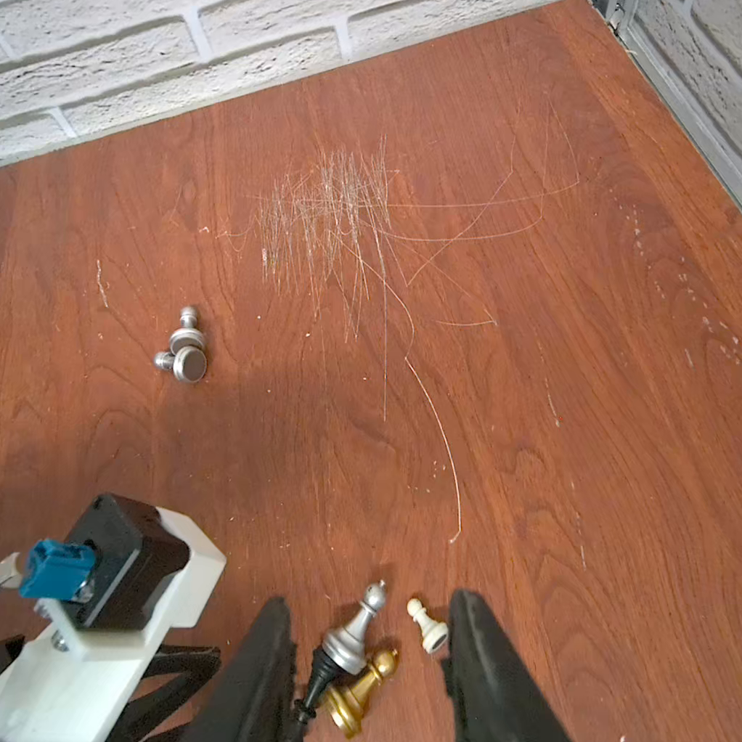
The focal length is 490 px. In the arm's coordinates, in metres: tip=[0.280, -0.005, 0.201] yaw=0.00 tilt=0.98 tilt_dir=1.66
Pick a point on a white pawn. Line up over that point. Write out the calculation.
White pawn: pixel (431, 628)
Going straight down, the gripper lands at: (427, 634)
Error right in the image ≈ 0.003 m
Error up in the image ≈ 0.003 m
Image right, in the arm's axes = (cos(yaw), sin(yaw)) = (cos(0.00), sin(0.00)) = (1.000, 0.000)
Image up, in the arm's axes = (-sin(yaw), cos(yaw)) = (0.000, 1.000)
Move = error right × image right + error up × image up = 0.003 × (1.000, 0.000) + 0.003 × (0.000, 1.000) = (0.003, 0.003) m
Goal = tip + move = (0.280, -0.005) + (0.003, 0.003) = (0.283, -0.002) m
Distance to move = √(0.003² + 0.003²) = 0.004 m
Lined up before the move (within 0.02 m)? 0.004 < 0.02, so yes
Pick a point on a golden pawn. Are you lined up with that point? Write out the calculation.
Golden pawn: pixel (344, 703)
Going straight down, the gripper lands at: (427, 634)
Error right in the image ≈ -0.041 m
Error up in the image ≈ -0.028 m
Image right, in the arm's axes = (cos(yaw), sin(yaw)) = (cos(0.00), sin(0.00)) = (1.000, 0.000)
Image up, in the arm's axes = (-sin(yaw), cos(yaw)) = (0.000, 1.000)
Move = error right × image right + error up × image up = -0.041 × (1.000, 0.000) + (-0.028) × (0.000, 1.000) = (-0.041, -0.028) m
Goal = tip + move = (0.280, -0.005) + (-0.041, -0.028) = (0.239, -0.033) m
Distance to move = √((-0.041)² + (-0.028)²) = 0.050 m
Lined up (within 0.02 m)? 0.050 ≥ 0.02, so no
